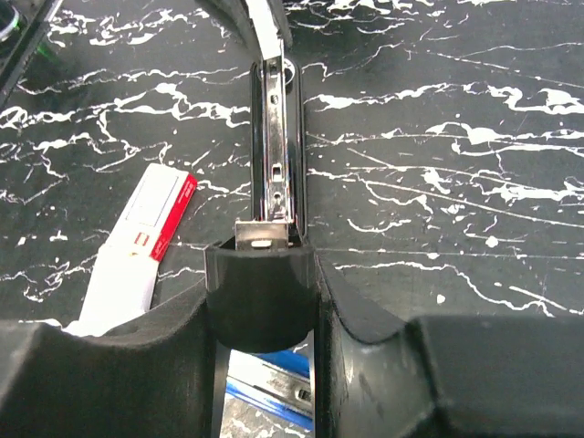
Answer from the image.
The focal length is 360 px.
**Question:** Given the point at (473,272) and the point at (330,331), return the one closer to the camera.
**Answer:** the point at (330,331)

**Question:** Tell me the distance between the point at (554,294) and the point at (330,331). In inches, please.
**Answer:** 7.0 in

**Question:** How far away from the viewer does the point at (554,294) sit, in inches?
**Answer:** 7.8 in

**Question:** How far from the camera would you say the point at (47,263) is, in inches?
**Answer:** 10.8 in

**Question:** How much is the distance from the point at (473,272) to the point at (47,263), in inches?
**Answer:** 11.9 in

